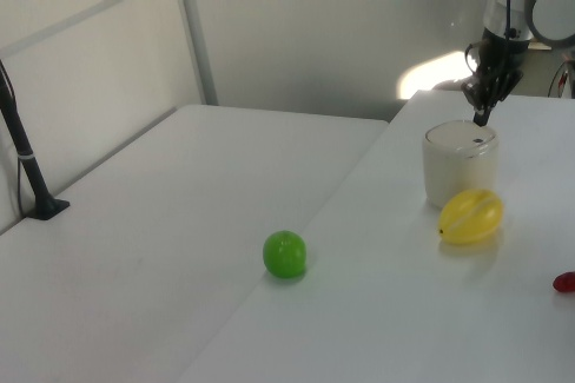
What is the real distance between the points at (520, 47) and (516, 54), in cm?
1.2
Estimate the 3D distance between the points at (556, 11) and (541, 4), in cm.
2.3
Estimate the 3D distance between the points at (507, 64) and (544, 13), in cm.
18.5
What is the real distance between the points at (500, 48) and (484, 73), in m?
0.051
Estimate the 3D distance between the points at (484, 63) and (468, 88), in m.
0.047
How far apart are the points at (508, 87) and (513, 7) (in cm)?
18.1
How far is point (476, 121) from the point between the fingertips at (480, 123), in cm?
1.6
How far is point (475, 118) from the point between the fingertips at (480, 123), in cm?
1.9
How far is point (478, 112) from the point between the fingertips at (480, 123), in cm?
2.9
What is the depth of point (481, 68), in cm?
115.5
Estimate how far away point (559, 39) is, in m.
0.965
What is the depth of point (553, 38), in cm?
96.6
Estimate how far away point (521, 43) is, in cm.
112.1
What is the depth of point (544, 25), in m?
0.957
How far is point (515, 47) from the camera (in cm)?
111.1
